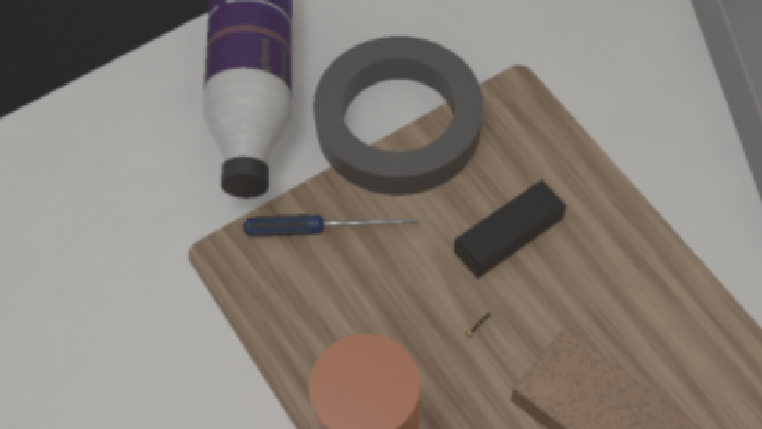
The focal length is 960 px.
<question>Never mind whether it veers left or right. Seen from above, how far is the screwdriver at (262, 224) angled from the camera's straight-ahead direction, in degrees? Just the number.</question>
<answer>88</answer>
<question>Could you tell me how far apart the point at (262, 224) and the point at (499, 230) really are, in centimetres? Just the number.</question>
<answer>15</answer>
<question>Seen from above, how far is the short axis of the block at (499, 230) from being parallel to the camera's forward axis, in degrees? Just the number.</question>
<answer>37</answer>
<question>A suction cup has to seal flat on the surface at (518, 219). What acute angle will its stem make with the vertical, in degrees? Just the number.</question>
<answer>0</answer>
